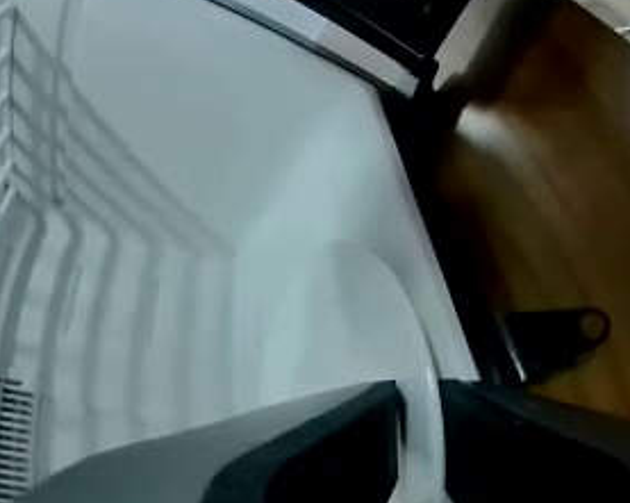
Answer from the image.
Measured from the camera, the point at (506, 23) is 20.1 centimetres away.
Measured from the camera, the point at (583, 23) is 14.4 centimetres away.
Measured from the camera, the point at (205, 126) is 23.5 centimetres away.
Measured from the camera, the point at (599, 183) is 13.6 centimetres away.
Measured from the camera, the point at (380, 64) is 22.3 centimetres away.
